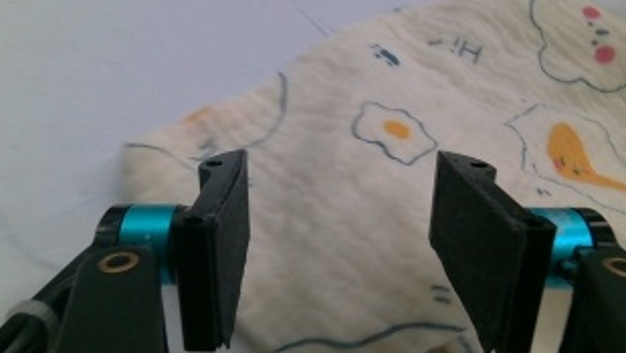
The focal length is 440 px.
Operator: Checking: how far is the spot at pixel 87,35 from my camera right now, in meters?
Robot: 0.169 m.
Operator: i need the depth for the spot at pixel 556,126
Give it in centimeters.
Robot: 19.3 cm.
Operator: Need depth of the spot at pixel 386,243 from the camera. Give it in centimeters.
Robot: 12.1 cm.
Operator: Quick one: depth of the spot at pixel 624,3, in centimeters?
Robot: 30.6 cm.
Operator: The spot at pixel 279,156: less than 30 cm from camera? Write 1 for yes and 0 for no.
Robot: 1
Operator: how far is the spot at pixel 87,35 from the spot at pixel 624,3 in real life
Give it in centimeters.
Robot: 34.2 cm.
